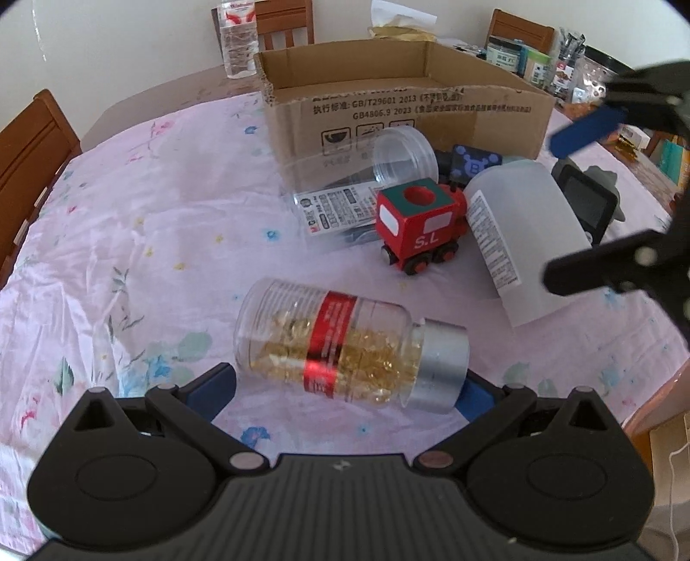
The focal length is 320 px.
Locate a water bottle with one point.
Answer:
(237, 39)

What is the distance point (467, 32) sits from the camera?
44.68 inches

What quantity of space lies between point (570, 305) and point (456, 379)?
123 mm

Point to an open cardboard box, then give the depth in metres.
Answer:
(410, 103), 0.188 metres

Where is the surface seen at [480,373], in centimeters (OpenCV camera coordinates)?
(7.1, 4.2, 15.0)

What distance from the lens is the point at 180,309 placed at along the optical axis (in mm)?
175

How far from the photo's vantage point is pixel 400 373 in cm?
11.8

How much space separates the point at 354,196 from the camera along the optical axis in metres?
0.217

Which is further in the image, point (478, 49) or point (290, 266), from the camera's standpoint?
point (478, 49)

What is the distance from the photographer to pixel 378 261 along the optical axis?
0.636 ft

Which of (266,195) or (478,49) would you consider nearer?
(266,195)

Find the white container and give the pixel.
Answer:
(517,241)

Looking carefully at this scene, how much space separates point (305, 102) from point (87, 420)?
190 millimetres

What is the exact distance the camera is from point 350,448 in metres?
0.131

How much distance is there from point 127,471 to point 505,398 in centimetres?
9.9

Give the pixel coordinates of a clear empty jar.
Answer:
(367, 190)

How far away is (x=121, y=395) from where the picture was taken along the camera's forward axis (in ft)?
0.461

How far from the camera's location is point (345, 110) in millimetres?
182

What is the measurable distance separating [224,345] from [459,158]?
0.605ft

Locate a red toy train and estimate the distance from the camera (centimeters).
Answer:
(423, 228), 15.8 centimeters

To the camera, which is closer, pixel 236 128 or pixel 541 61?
pixel 236 128

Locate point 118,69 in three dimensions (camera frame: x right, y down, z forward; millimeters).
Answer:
(-887, -878, 812)
